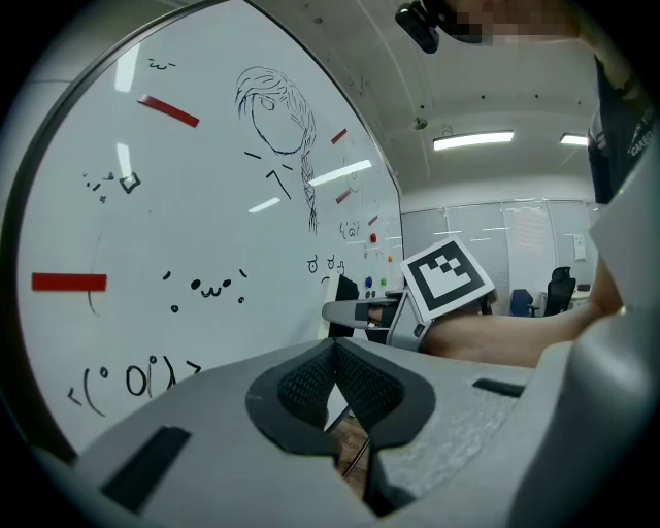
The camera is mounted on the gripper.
Give me the range from the camera to the spot at pixel column 222, row 311. Use centimetres.
12
Give me the range from the camera to the spot at pixel column 362, row 146. Use centimetres.
44
Give me the range from the camera to the spot at pixel column 461, row 176. Use centimetres.
231
Give me the range from the camera to the spot at pixel column 217, row 380. Use centimetres.
5
Give me the range from the camera to the spot at pixel column 443, row 200. Use centimetres.
252
